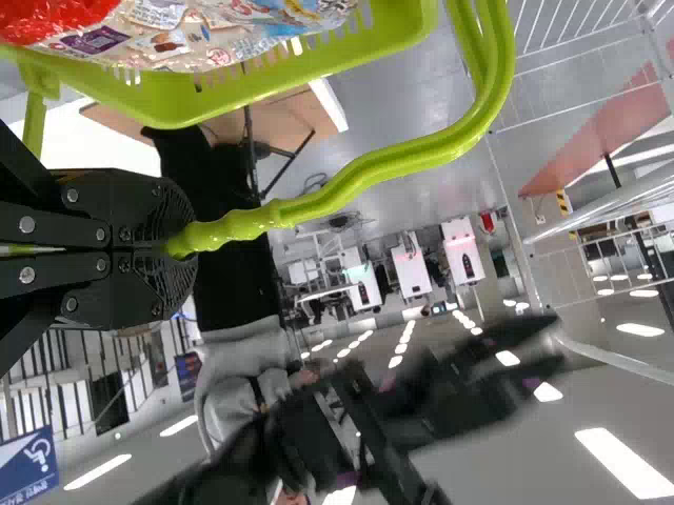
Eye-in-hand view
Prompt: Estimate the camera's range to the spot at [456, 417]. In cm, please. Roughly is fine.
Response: 29 cm.

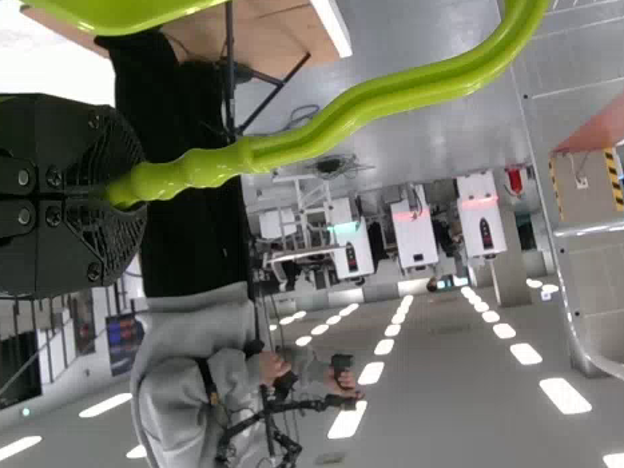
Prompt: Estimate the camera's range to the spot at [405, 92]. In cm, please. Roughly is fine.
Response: 21 cm.

